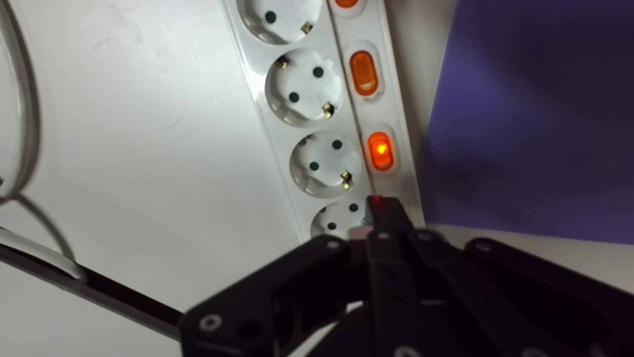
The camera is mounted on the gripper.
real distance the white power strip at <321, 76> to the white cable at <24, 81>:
18.4 cm.
